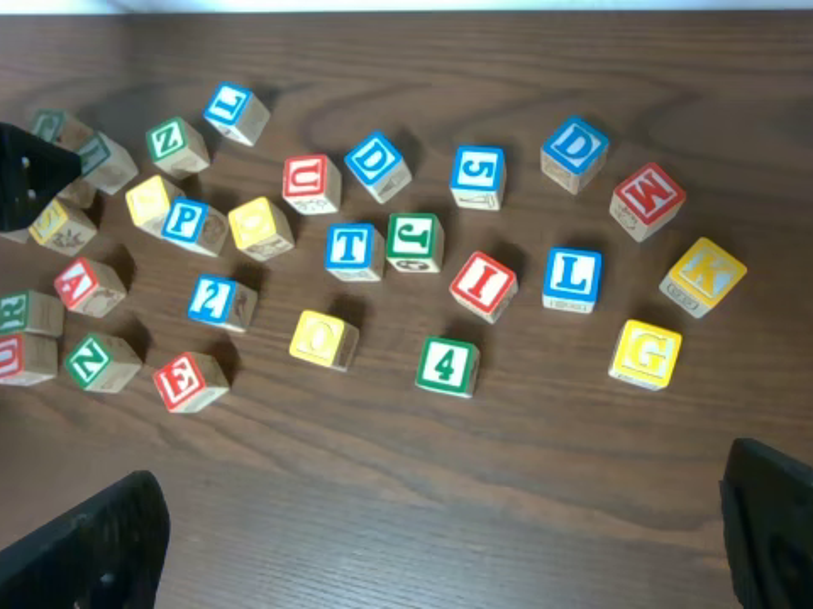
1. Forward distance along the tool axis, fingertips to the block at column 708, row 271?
21.1 cm
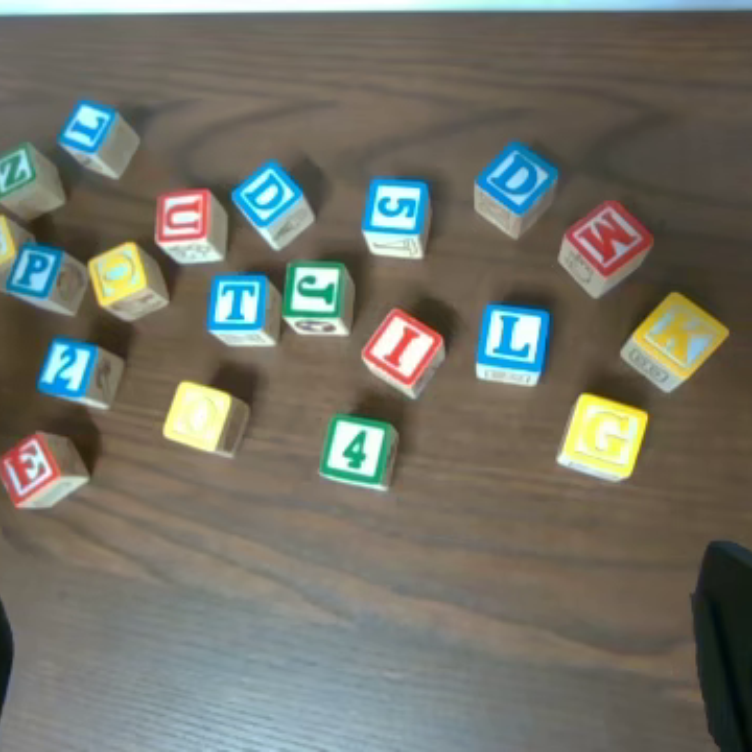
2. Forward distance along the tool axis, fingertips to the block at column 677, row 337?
21.0 cm
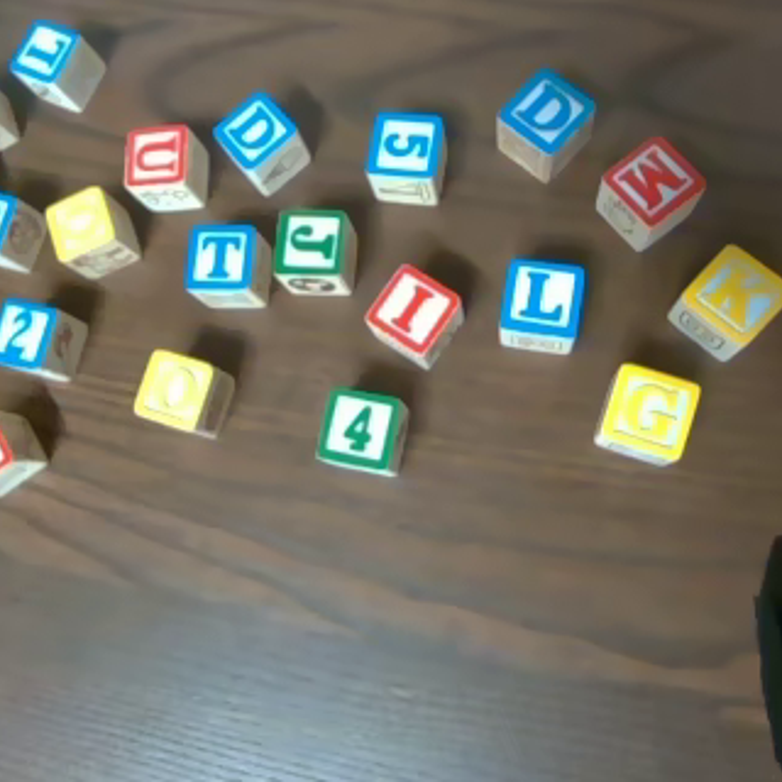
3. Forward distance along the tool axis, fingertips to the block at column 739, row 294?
21.1 cm
